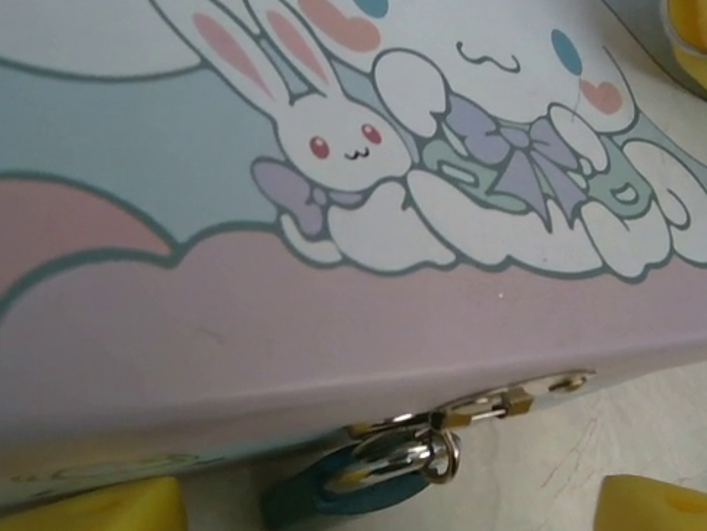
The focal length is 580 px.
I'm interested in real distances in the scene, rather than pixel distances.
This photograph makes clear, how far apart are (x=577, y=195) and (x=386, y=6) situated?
0.107 ft

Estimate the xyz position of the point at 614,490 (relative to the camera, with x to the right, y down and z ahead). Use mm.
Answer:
(39, 34, 83)

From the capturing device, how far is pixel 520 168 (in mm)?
68

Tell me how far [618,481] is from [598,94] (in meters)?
0.06

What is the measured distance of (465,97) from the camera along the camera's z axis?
69 mm

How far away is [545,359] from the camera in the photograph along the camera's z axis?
0.06m

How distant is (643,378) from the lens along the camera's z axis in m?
0.18

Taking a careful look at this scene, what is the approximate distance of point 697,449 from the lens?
0.571 feet

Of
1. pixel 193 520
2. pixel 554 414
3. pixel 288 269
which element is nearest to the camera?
pixel 288 269

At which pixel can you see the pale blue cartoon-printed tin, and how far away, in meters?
(365, 199), 0.056 meters

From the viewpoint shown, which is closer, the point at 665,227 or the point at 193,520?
the point at 665,227

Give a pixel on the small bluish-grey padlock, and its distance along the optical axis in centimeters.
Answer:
[344,484], 8.9 centimeters

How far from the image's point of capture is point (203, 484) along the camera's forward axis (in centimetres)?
10.6

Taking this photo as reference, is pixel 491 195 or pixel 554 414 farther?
pixel 554 414

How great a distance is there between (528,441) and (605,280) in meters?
0.09

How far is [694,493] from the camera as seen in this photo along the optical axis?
7.7 centimetres

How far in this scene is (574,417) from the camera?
15.6 cm

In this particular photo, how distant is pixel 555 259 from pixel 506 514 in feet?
0.30

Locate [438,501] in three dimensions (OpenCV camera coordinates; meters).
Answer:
(0.019, 0.053, 0.125)
